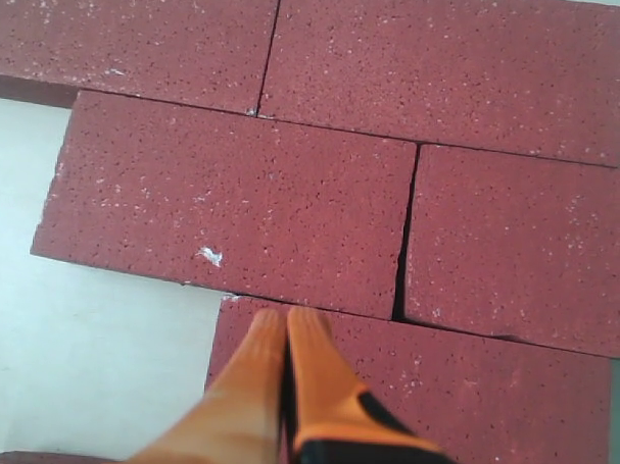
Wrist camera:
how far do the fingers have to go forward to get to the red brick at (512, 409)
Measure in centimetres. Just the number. 13.5
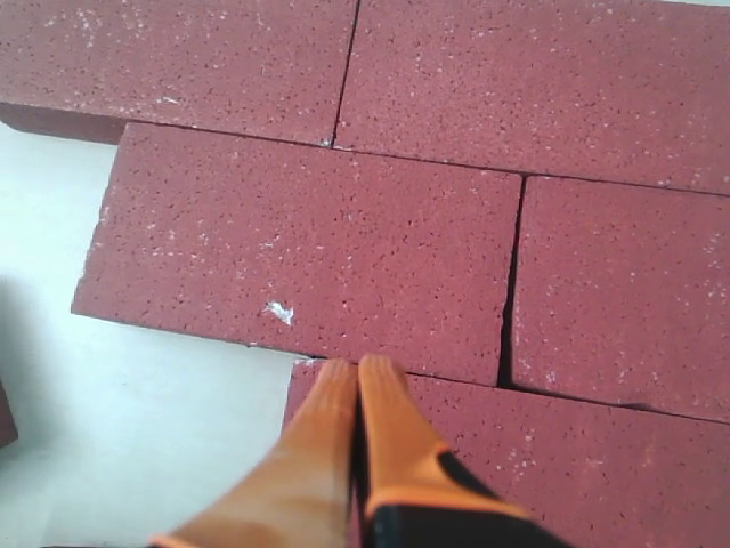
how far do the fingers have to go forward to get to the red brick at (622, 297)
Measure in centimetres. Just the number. 16.5
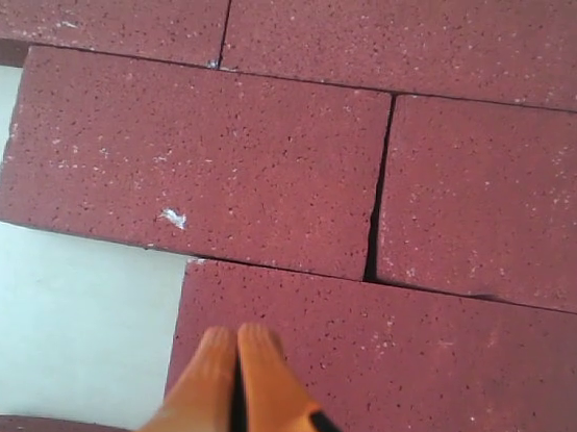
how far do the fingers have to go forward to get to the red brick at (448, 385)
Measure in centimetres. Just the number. 14.1
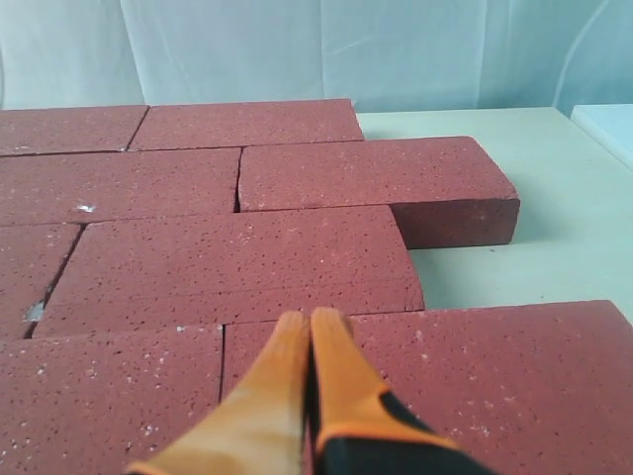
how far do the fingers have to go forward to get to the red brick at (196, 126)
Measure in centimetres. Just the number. 42.6
